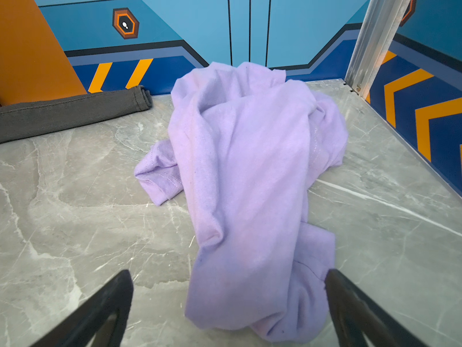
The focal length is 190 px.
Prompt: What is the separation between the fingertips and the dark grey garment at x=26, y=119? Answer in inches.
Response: about 17.6 in

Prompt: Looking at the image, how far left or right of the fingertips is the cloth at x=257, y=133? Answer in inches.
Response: 1.3 in to the right

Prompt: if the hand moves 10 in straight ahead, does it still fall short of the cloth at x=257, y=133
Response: no

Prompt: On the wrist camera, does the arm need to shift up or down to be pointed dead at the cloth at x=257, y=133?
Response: up

